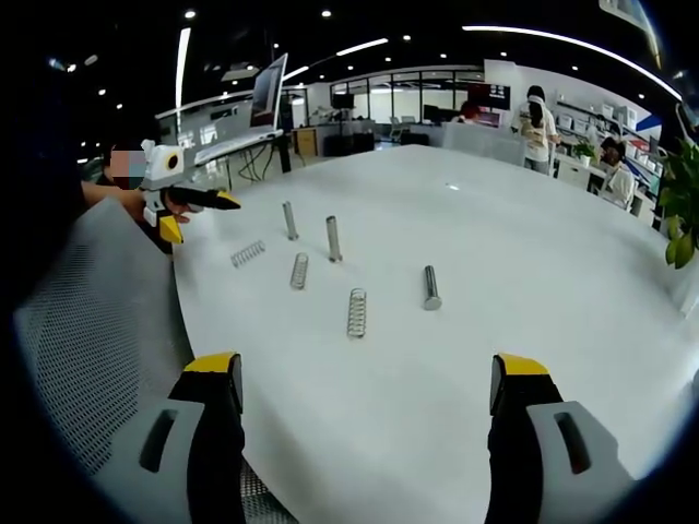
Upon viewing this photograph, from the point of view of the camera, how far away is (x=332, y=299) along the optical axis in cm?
23.5

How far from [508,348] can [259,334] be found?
0.232m

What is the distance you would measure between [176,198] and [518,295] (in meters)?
0.502

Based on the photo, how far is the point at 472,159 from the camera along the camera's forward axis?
863 mm

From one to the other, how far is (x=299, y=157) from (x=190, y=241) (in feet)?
15.928

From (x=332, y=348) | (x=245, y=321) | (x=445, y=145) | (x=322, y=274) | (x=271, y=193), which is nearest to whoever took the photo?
(x=332, y=348)

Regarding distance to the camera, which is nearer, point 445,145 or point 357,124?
point 445,145

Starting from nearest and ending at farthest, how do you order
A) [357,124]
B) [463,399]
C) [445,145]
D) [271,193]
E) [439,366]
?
1. [463,399]
2. [439,366]
3. [271,193]
4. [445,145]
5. [357,124]

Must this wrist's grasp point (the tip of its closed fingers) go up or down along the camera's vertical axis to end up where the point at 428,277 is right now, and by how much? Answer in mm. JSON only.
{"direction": "up", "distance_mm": 41}

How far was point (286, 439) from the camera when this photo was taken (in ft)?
0.390

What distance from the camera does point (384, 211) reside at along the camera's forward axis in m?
0.415

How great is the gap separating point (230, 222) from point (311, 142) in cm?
501.1

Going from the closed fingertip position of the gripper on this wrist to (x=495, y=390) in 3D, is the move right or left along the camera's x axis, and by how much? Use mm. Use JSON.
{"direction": "right", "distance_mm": 56}

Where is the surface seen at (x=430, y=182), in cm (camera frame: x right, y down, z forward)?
(18.7, -19.6, 55.7)

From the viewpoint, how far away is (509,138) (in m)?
0.843

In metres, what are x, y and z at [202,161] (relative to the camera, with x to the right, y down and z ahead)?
(-0.410, -0.257, 0.469)

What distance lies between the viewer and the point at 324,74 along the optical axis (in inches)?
185.63

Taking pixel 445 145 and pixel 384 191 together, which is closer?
pixel 384 191

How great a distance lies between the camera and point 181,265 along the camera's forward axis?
1.007 feet

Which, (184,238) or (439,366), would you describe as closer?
(439,366)

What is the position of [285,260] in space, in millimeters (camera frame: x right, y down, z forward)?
(-98, 2, 301)

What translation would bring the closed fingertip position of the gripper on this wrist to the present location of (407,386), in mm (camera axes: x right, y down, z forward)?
(33, 34, 26)

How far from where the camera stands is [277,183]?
64.4 cm

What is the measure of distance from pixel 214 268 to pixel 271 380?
0.216 m

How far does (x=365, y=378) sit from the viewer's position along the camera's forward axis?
0.161 m

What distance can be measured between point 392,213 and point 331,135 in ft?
16.738

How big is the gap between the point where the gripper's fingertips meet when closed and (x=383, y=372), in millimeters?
49
